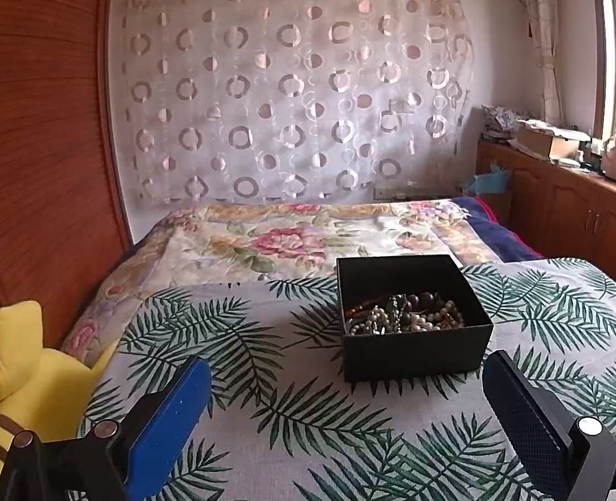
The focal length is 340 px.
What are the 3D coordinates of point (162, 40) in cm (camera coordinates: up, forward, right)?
(130.5, 168.4, -95.1)

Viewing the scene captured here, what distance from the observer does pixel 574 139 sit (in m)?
1.349

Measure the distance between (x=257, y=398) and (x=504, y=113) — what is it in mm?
2308

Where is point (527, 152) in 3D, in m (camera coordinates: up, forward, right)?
(0.576, 1.581, 1.233)

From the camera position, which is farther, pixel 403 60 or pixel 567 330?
pixel 403 60

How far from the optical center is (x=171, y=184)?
209.1 cm

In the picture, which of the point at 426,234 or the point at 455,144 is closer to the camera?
the point at 426,234

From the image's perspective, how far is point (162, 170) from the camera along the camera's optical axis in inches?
80.63

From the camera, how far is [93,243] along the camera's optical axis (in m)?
0.999

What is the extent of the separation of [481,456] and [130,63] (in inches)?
94.92

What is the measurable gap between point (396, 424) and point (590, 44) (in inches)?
90.35

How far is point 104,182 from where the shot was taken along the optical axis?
1.082m

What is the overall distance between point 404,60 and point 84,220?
1.927m

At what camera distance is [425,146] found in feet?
6.755

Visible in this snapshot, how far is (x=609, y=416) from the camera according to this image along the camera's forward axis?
18.3cm

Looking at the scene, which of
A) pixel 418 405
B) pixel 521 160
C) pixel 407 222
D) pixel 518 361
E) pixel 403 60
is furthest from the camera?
pixel 403 60

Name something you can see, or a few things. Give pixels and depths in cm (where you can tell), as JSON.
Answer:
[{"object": "wooden wardrobe", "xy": [16, 134]}, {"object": "floral quilt", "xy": [304, 232], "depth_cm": 130.5}, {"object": "leaf-print cloth", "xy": [349, 465], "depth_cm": 20.5}, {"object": "black open box", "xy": [411, 327]}, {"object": "yellow plush toy", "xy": [16, 415]}]

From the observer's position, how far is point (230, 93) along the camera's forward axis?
1.882 m
